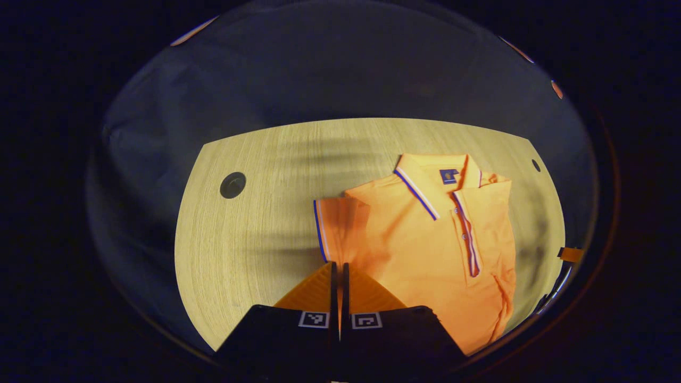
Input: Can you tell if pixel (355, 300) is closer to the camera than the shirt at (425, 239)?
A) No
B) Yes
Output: B
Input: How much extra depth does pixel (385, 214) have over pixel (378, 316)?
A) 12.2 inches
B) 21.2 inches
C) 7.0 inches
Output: C
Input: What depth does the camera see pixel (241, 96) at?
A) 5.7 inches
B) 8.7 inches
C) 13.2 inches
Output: B
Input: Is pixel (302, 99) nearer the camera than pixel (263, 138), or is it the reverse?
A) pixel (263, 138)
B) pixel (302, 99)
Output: B
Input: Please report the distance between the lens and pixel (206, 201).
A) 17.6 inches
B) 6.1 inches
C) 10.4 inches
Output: C
